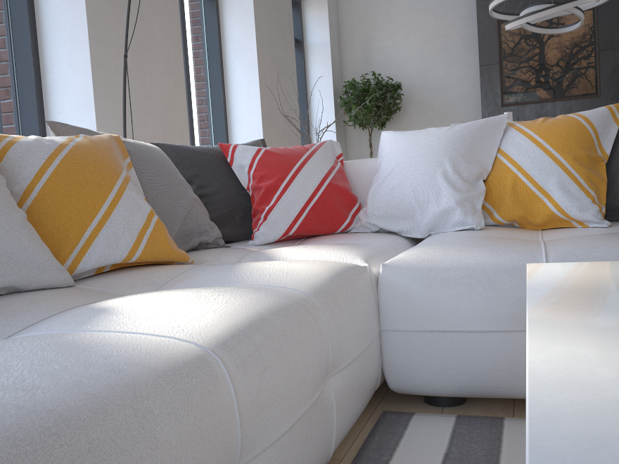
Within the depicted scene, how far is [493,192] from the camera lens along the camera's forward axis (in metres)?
2.13

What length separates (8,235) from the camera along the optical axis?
1254 millimetres

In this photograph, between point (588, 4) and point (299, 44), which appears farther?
point (299, 44)

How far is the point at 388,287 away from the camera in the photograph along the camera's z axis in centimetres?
161

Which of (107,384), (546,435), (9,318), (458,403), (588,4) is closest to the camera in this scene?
(546,435)

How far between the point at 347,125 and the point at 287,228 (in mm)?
6106

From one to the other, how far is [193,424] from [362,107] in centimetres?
733

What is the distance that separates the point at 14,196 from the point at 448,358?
1.11 meters

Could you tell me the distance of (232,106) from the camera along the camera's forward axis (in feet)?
18.6

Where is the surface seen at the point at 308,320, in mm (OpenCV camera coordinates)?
(-2, 161, 1137)

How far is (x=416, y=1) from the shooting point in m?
7.72

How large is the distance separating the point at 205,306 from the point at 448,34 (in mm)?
7333

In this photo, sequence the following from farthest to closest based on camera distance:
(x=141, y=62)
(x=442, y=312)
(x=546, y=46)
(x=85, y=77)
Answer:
(x=546, y=46)
(x=141, y=62)
(x=85, y=77)
(x=442, y=312)

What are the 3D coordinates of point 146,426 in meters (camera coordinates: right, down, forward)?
(-0.17, 0.20, 0.65)

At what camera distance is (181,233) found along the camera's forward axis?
1971mm

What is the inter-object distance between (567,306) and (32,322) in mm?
846

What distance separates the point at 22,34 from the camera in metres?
3.48

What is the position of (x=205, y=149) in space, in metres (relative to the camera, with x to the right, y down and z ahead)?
(-0.41, -0.32, 2.46)

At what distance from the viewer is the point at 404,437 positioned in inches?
57.6

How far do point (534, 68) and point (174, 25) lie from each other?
14.6ft

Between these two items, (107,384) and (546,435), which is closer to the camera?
(546,435)

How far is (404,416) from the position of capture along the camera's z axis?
160 centimetres

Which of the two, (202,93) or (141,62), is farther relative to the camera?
(202,93)
